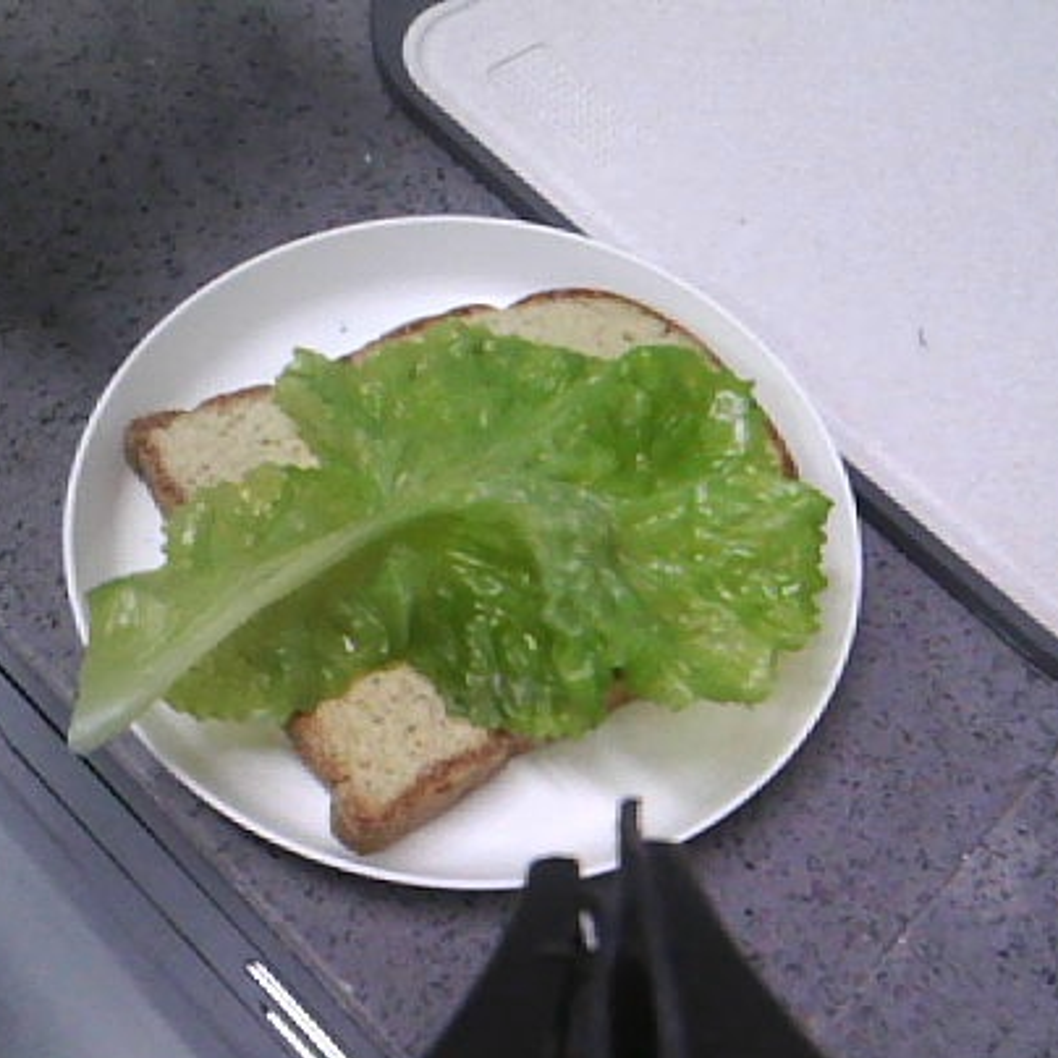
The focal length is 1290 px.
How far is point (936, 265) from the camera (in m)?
0.387
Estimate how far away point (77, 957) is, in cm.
110.9
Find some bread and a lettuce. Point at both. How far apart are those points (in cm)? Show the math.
Bread: pixel (394, 758), depth ≈ 26.9 cm
Lettuce: pixel (546, 525), depth ≈ 26.5 cm
Gap across the image ≈ 5.8 cm
Depth gap = 26.9 - 26.5 = 0.4 cm
Total distance = sqrt(gap across the image^2 + depth gap^2) = sqrt(5.8^2 + 0.4^2) = 5.8 cm
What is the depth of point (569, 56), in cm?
40.8
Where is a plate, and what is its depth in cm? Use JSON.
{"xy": [328, 289], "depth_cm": 34.3}
